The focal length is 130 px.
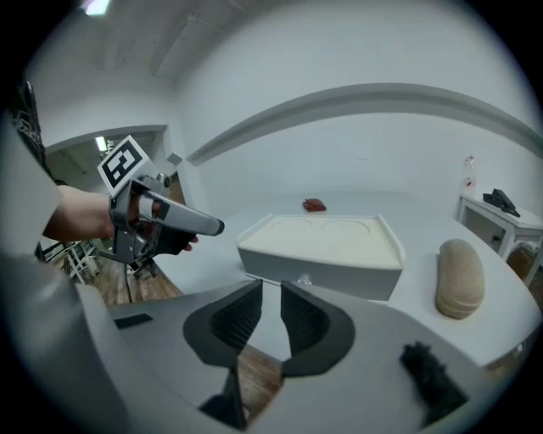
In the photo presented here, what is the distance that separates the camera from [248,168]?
1.334 m

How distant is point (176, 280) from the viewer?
229mm

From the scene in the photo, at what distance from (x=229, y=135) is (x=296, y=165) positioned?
2.791 ft

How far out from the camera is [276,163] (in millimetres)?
1148

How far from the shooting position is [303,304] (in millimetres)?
74

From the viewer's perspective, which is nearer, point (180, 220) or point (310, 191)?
point (180, 220)

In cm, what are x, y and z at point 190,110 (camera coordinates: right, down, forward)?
(-115.5, -149.0, 132.3)

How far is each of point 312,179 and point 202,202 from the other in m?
1.810

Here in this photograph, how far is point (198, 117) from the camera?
1.283 metres

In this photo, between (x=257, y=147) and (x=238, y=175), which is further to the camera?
(x=238, y=175)

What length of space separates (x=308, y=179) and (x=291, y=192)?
0.673 feet

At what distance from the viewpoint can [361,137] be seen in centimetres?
72.9

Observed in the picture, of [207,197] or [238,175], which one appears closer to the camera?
[238,175]

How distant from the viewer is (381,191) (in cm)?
77.2

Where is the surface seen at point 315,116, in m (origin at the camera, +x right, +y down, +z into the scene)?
(0.338, -0.782, 0.833)

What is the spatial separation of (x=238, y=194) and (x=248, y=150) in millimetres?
539

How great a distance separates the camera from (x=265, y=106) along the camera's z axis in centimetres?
85.2

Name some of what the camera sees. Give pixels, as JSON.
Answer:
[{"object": "small clear knob", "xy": [304, 278]}]
